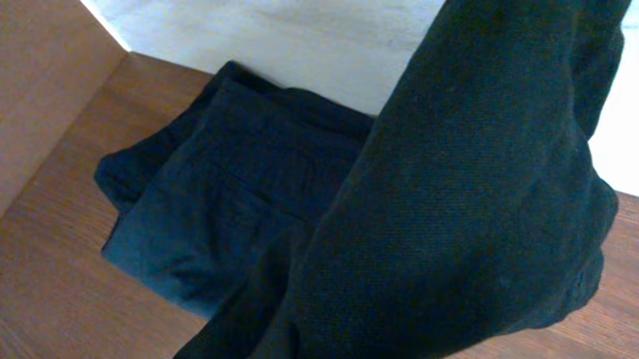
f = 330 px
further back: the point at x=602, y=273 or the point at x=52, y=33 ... point at x=52, y=33
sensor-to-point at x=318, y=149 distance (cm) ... 35.4
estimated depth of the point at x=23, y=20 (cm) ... 37.5
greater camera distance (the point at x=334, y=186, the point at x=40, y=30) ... point at x=40, y=30
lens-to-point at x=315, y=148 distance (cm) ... 35.6
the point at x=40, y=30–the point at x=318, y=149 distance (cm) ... 37.3
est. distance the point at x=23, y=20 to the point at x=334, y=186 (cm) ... 41.2
